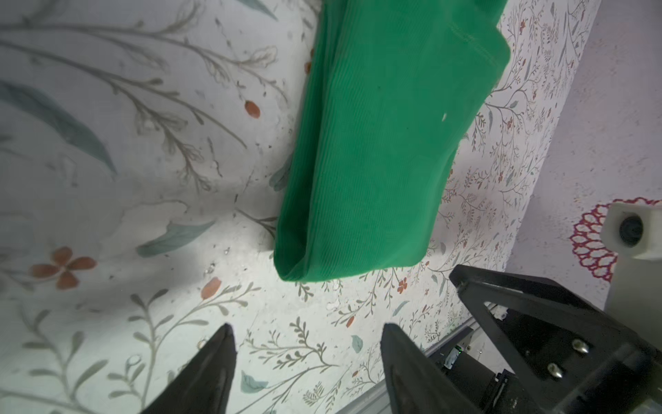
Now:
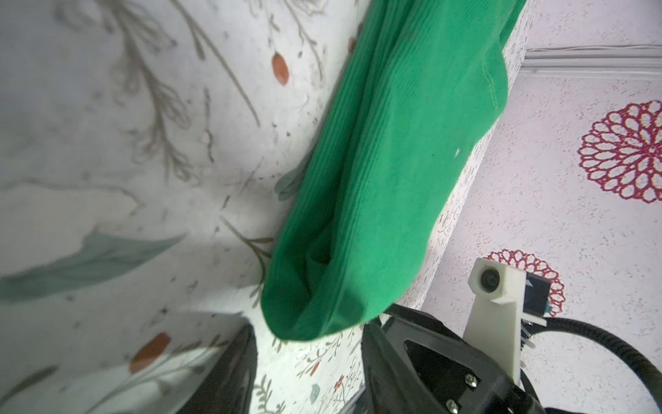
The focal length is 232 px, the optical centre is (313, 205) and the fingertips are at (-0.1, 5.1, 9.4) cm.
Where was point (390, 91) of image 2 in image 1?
[333, 99]
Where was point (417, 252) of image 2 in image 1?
[411, 213]
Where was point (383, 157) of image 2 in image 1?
[338, 148]
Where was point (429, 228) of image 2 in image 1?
[424, 191]
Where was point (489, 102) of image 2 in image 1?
[479, 58]
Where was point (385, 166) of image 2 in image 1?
[344, 153]
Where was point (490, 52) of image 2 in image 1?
[458, 15]
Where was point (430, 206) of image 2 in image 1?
[419, 171]
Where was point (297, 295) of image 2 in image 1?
[295, 253]
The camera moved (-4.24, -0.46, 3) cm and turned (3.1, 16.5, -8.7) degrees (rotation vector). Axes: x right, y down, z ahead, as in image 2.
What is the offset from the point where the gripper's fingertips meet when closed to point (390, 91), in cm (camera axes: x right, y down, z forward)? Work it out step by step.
In image 1: (333, 99)
Lens distortion: small
Corrected for the turn = (333, 99) rotated by (-3.1, -16.5, 8.7) degrees = (281, 112)
Parallax in x = 281 - 390 = -109 px
Pixels from centre = 281 - 313 = -32 px
Depth = (focal length * move right - pixels from centre * move ahead) / parallax = (232 * (-4.24) - (-32) * 3) / (-109) = (-983.68 - (-96)) / (-109) = -887.68 / (-109) = 8.1 cm
Right of the camera: about 2.7 cm
Down from the camera: about -3.7 cm
Offset = (right, down, depth) - fingertips = (2.7, -3.7, 8.1) - (-0.1, 5.1, 9.4) = (2.8, -8.8, -1.3) cm
Between the fingers? no
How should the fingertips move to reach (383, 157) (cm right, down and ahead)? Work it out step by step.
In image 1: (338, 148)
Lens distortion: small
Corrected for the turn = (338, 148) rotated by (-3.1, -16.5, 8.7) degrees = (278, 160)
Parallax in x = 278 - 383 = -105 px
Pixels from centre = 278 - 313 = -35 px
Depth = (focal length * move right - pixels from centre * move ahead) / parallax = (232 * (-4.24) - (-35) * 3) / (-105) = (-983.68 - (-105)) / (-105) = -878.68 / (-105) = 8.4 cm
Right of the camera = (x - centre x) * depth / focal length = (383 - 313) * 8.4 / 232 = 2.5 cm
Down from the camera = (y - centre y) * depth / focal length = (157 - 205) * 8.4 / 232 = -1.7 cm
Offset = (right, down, depth) - fingertips = (2.5, -1.7, 8.4) - (-0.1, 5.1, 9.4) = (2.6, -6.8, -1.0) cm
Between the fingers? no
